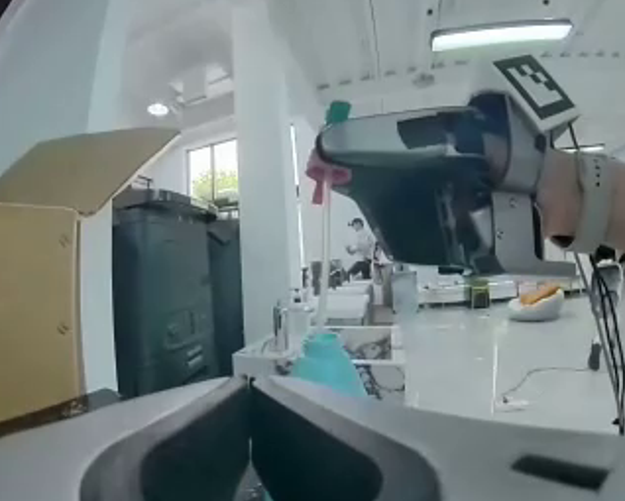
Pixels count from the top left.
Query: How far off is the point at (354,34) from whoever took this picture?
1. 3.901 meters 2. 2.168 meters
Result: 2
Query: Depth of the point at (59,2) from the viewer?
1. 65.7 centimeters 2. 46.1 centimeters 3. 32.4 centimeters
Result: 1
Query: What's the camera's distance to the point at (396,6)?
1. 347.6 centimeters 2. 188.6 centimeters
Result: 2
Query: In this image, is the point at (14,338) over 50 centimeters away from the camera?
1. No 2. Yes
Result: 1
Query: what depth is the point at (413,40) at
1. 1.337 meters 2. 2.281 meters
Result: 2
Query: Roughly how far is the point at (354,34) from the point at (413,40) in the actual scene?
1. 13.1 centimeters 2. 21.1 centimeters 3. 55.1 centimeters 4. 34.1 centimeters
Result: 3
